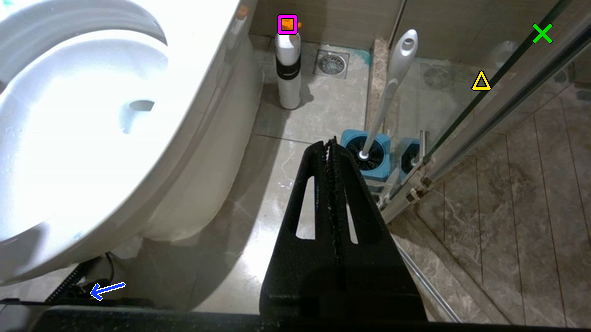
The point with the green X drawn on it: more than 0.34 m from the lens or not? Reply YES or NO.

NO

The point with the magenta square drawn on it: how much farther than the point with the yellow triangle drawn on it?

0.299 m

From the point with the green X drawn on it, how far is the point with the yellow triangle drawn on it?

0.080 m

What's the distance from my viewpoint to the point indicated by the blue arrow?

0.511 m

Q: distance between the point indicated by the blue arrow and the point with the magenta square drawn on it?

0.609 m

